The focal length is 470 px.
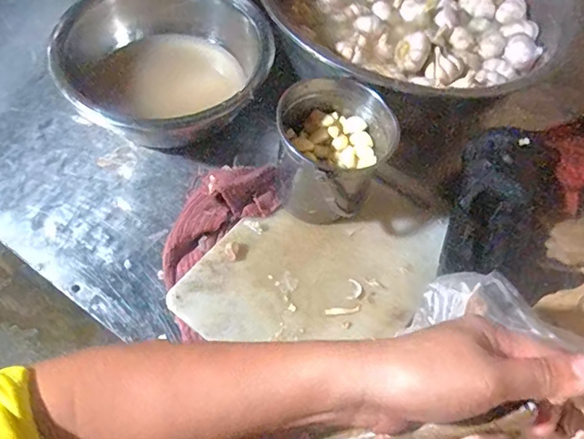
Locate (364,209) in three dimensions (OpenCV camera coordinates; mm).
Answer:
(92, -13, 612)

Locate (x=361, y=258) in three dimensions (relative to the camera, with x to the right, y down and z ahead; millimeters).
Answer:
(85, 49, 589)

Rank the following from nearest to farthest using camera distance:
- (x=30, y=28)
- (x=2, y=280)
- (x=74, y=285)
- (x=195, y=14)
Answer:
(x=74, y=285) → (x=195, y=14) → (x=30, y=28) → (x=2, y=280)

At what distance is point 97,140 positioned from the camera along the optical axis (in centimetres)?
65.8

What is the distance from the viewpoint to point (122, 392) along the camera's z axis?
10.49 inches

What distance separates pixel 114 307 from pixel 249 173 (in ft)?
0.76

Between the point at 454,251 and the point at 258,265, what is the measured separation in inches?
9.65

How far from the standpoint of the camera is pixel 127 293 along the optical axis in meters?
0.55

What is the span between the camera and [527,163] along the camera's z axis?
596mm

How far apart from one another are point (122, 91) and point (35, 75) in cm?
14.4

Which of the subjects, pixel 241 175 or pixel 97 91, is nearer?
pixel 241 175

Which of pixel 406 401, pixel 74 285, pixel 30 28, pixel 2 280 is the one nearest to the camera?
pixel 406 401

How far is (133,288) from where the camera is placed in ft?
1.82

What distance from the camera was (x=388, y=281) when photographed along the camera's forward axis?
1.895 ft

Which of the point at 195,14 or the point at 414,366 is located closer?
the point at 414,366

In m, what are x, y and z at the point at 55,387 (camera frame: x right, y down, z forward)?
(-0.139, 0.099, 0.265)

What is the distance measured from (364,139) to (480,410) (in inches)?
15.28

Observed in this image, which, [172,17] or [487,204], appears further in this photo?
[172,17]

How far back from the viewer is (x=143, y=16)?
2.253ft

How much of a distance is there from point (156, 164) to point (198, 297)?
21.9 centimetres

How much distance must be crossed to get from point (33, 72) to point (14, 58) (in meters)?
0.05

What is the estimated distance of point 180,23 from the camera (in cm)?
69.5

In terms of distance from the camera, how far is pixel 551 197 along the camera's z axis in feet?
1.99
